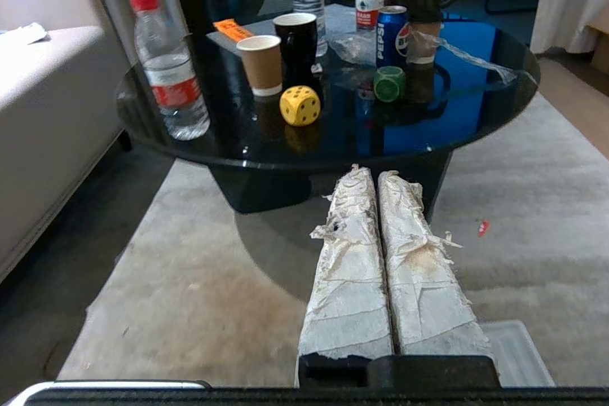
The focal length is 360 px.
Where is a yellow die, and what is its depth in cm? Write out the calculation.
Position in the image: (300, 107)
Edge pixels: (279, 106), (320, 106)
Apparent size = 320 − 279 = 41 px
Actual size ≈ 6.7 cm
Depth = focal length × actual size ÷ apparent size = 360 × 6.7 ÷ 41 = 58.8 cm
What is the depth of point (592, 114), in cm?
145.3
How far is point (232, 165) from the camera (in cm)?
53.9
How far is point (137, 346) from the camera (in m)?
0.798
